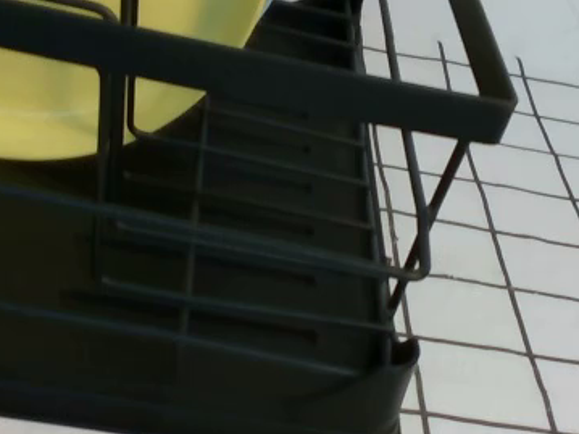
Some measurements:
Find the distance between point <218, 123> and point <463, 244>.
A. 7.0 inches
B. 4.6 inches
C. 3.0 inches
B
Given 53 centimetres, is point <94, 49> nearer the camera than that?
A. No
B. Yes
B
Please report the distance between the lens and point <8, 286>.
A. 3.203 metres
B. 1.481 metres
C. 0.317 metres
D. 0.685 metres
C
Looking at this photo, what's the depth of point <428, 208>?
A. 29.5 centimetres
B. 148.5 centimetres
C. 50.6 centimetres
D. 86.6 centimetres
A
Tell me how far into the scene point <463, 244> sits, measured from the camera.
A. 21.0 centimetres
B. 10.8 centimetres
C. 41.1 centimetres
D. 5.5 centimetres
C
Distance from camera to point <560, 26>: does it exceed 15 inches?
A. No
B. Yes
B
